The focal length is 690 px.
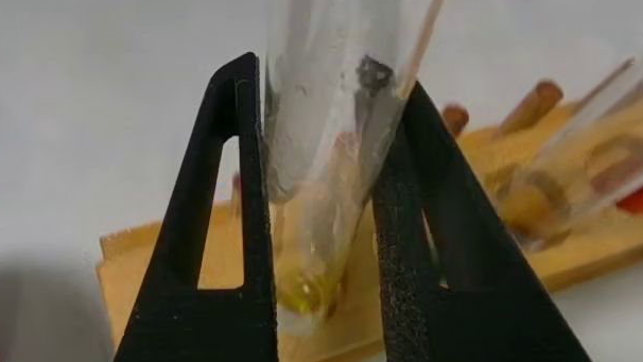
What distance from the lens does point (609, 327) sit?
10.22 inches

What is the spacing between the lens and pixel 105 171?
25.3 centimetres

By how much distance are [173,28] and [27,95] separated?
0.065 m

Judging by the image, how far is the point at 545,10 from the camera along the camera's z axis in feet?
1.009

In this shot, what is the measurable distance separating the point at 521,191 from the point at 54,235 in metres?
0.162

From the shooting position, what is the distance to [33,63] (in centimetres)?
26.4

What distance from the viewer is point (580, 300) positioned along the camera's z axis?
0.262 metres

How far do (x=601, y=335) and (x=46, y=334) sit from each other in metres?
0.193

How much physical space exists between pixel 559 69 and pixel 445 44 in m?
0.049

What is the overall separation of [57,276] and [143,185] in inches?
1.73

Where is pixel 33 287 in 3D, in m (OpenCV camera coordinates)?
(-0.101, 0.037, 0.235)

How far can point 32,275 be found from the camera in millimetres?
237

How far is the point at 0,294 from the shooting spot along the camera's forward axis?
23.3 cm

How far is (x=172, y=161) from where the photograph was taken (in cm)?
25.8

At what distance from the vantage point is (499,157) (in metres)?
0.176

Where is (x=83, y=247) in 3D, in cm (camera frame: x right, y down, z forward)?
(-8.5, 2.4, 24.2)

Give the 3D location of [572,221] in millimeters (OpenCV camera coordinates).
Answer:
(57, 9, 167)
